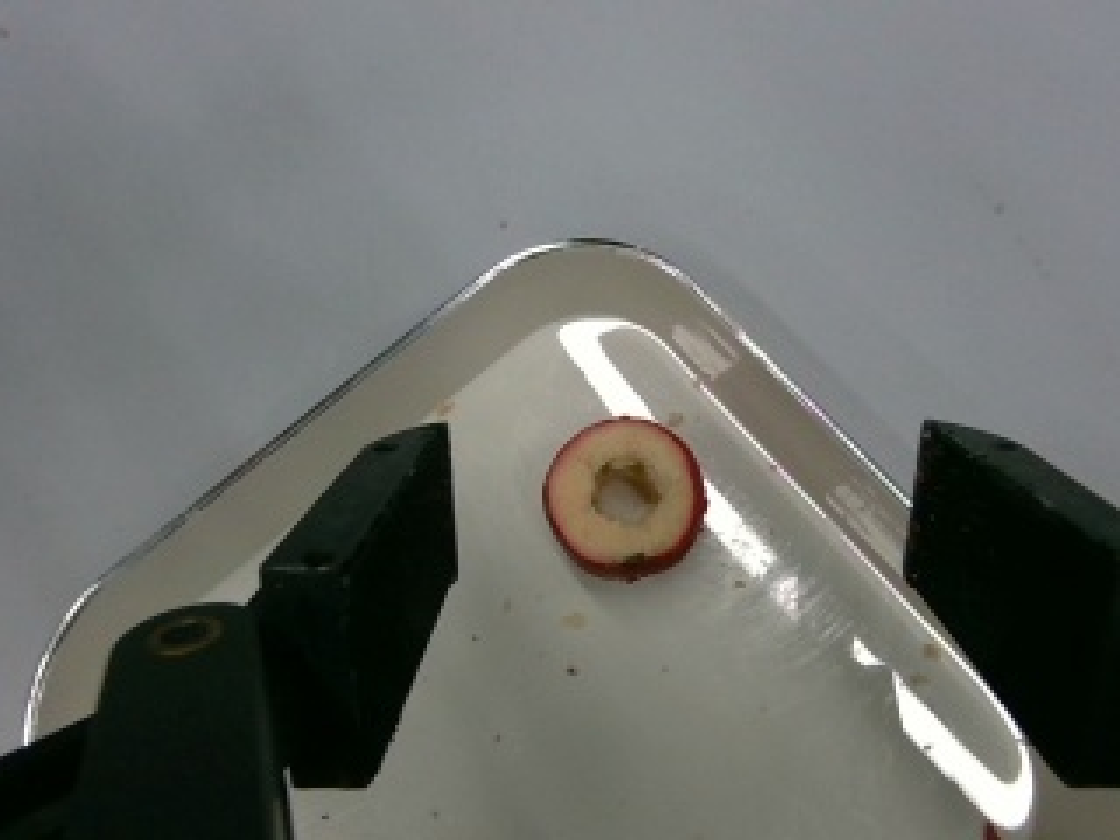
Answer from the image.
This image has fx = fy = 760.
How do I get the tray at <733, 698> to the location of the red-skinned fruit slice at <624, 481>? Answer in camera directions: left/right, up/down, forward/back. [centimeters] A rough figure will do.
Answer: left 2 cm, up 4 cm and forward 0 cm
Is the red-skinned fruit slice less than 1 cm wide from edge to edge?
Answer: no
